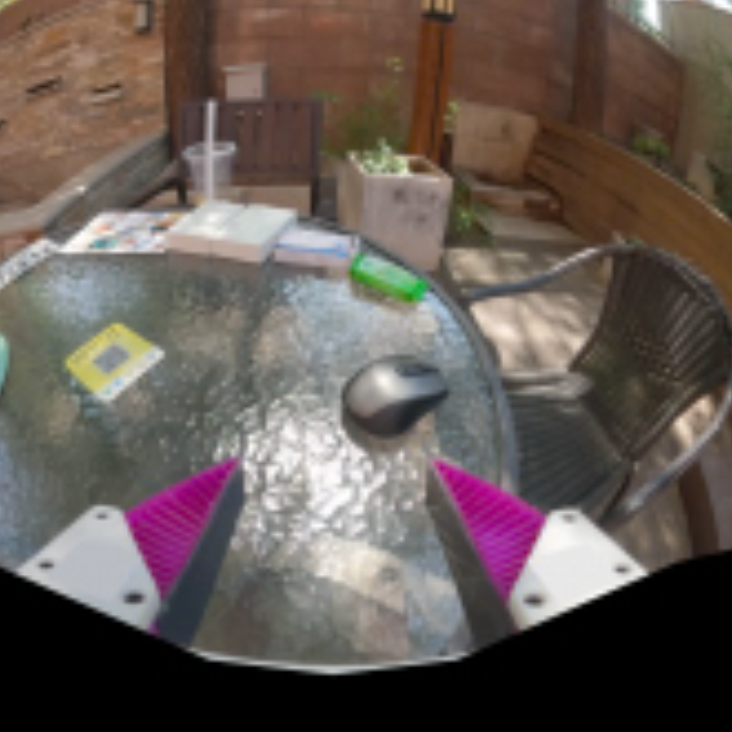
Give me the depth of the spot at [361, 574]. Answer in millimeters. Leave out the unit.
226
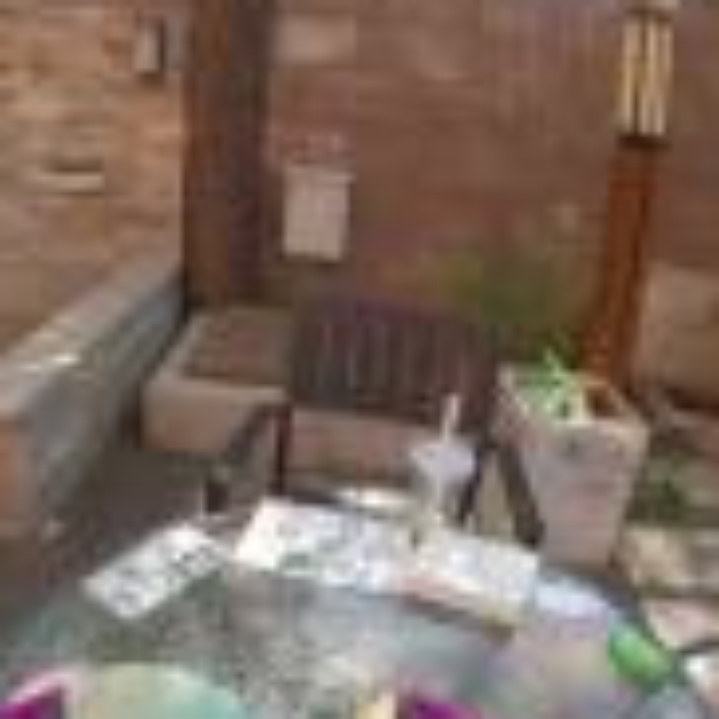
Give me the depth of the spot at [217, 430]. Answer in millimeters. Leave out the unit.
2513
